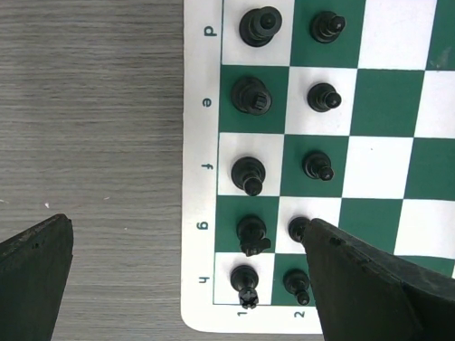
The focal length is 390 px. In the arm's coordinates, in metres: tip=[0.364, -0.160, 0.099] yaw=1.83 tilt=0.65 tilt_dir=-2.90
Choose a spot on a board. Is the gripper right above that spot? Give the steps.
Board: pixel (448, 63)
Where the gripper would land: (187, 178)
Gap right in the picture: about 0.141 m
Gap up in the picture: about 0.065 m
Picture right, in the arm's axes = (cos(yaw), sin(yaw)) = (cos(1.83), sin(1.83)) = (-0.256, 0.967)
Picture up, in the arm's axes = (-sin(yaw), cos(yaw)) = (-0.967, -0.256)
Move = gap right * picture right + gap up * picture up = 0.141 * (-0.256, 0.967) + 0.065 * (-0.967, -0.256) = (-0.099, 0.120) m
New position = tip + move = (0.364, -0.160) + (-0.099, 0.120) = (0.265, -0.040) m
Length of the move = sqrt((-0.099)^2 + 0.120^2) = 0.156 m
Lined up (within 0.02 m)? 0.156 >= 0.02, so no
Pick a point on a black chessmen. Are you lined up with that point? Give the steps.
Black chessmen: pixel (242, 273)
Where the gripper would land: (187, 178)
Gap right in the picture: about 0.035 m
Gap up in the picture: about -0.059 m
Picture right, in the arm's axes = (cos(yaw), sin(yaw)) = (cos(1.83), sin(1.83)) = (-0.256, 0.967)
Picture up, in the arm's axes = (-sin(yaw), cos(yaw)) = (-0.967, -0.256)
Move = gap right * picture right + gap up * picture up = 0.035 * (-0.256, 0.967) + (-0.059) * (-0.967, -0.256) = (0.048, 0.049) m
New position = tip + move = (0.364, -0.160) + (0.048, 0.049) = (0.412, -0.111) m
Length of the move = sqrt(0.048^2 + 0.049^2) = 0.069 m
Lined up (within 0.02 m)? 0.069 >= 0.02, so no
